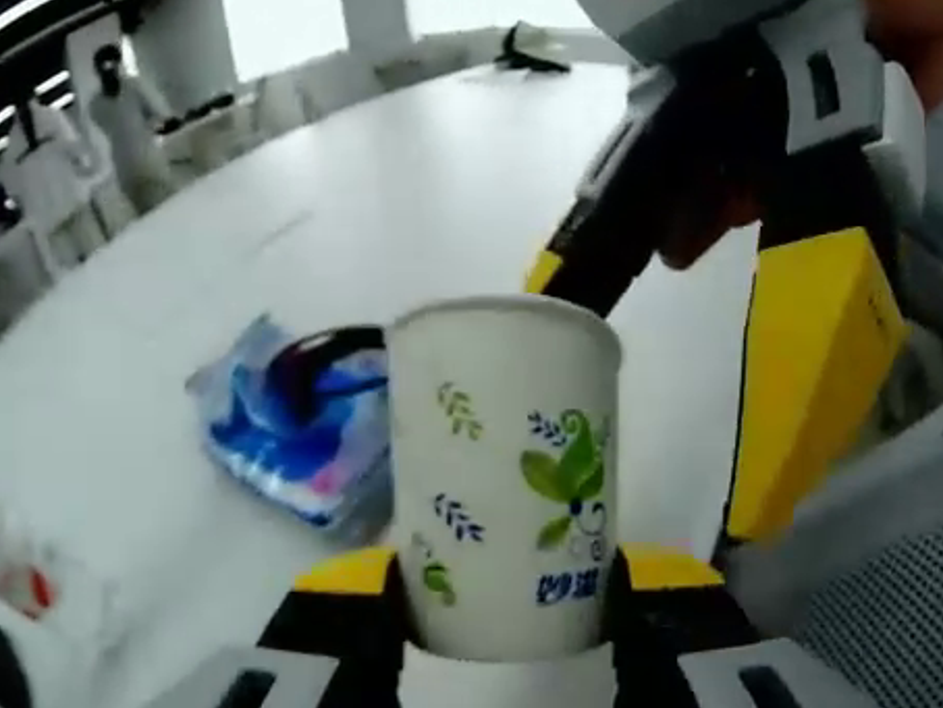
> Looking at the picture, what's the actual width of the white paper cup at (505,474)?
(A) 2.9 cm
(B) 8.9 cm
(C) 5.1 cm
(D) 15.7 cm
C
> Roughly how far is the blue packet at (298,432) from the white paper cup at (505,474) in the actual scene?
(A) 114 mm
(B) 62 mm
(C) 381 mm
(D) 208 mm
D
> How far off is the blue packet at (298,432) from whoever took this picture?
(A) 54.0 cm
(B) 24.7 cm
B
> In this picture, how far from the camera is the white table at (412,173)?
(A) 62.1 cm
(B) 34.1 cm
A
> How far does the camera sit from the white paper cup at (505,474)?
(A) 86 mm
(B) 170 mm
A
